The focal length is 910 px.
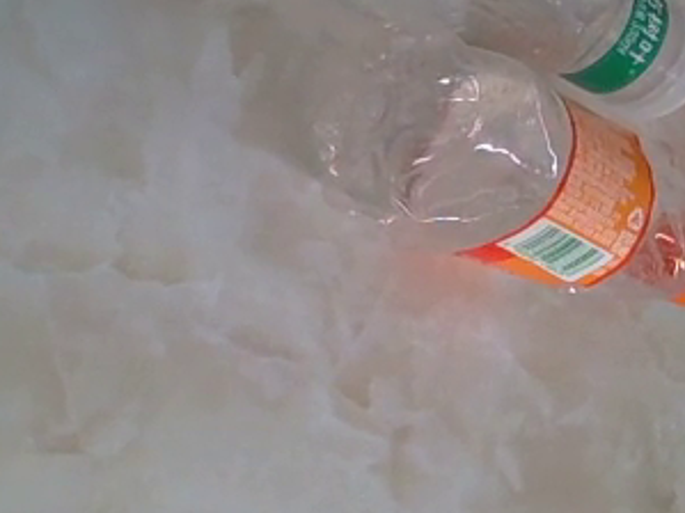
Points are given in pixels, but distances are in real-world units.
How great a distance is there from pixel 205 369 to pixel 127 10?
0.09 metres

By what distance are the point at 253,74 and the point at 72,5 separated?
53mm

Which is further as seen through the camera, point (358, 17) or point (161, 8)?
point (358, 17)

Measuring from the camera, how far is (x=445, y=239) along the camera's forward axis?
240 mm

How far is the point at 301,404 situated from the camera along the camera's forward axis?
25.0 cm

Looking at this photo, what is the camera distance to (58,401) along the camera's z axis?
21.0cm

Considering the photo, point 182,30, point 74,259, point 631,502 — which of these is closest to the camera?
point 74,259

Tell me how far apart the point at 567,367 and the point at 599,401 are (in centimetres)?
2.1

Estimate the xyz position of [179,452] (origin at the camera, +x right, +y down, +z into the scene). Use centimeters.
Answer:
(-4.1, 4.9, 22.8)

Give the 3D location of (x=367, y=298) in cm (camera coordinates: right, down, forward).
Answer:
(0.7, 1.2, 26.7)

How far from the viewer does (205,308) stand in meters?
0.23

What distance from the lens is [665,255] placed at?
0.884 feet

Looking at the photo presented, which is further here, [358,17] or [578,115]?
[358,17]

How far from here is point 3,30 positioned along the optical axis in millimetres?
208

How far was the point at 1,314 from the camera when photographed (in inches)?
8.02

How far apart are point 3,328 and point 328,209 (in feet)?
0.32

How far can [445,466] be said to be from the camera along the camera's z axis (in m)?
0.28

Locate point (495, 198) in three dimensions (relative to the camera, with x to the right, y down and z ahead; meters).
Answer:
(0.039, -0.015, 0.229)

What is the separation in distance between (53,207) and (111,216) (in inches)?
0.56

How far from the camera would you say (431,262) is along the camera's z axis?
0.928 feet

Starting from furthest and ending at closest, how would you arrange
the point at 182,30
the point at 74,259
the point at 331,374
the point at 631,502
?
1. the point at 631,502
2. the point at 331,374
3. the point at 182,30
4. the point at 74,259

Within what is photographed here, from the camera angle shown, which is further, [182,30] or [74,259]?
[182,30]

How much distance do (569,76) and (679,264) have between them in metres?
0.07
